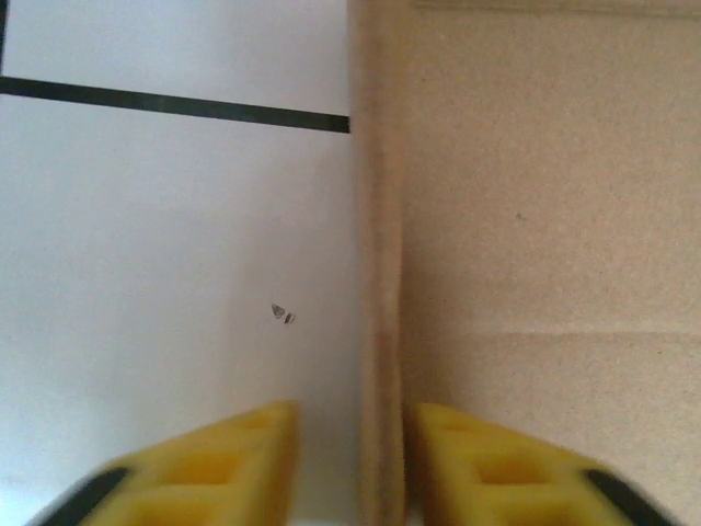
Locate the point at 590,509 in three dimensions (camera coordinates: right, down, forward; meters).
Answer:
(0.031, 0.031, 0.055)

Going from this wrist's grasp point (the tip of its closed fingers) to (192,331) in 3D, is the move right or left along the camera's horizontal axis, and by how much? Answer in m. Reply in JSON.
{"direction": "left", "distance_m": 0.036}

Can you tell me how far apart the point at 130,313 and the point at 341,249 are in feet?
0.162

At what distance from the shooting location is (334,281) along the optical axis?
0.326ft

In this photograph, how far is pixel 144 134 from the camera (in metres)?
0.097

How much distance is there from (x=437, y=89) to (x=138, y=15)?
0.232 ft

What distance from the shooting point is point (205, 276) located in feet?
0.320

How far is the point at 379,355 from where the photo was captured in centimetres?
9.9

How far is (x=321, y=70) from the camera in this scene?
100mm

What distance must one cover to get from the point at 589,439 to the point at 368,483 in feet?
0.178

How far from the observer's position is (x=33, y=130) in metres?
0.095

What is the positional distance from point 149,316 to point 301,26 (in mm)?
75

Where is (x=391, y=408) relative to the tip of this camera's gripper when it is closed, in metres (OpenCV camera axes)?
(0.008, -0.002, 0.005)

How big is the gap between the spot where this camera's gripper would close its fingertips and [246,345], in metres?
0.029

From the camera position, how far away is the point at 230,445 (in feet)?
0.234

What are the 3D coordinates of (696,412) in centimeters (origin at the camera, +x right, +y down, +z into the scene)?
(8.5, 3.6, 10.5)

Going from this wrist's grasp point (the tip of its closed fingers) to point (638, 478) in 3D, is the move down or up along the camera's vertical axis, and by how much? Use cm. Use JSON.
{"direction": "down", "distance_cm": 1.7}

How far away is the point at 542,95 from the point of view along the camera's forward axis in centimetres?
10.4

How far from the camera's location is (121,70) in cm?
9.7

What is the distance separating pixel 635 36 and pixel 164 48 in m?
0.113

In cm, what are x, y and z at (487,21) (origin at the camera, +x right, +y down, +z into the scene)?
(3.4, -5.9, 10.3)

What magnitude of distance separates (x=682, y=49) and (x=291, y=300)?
0.114 meters
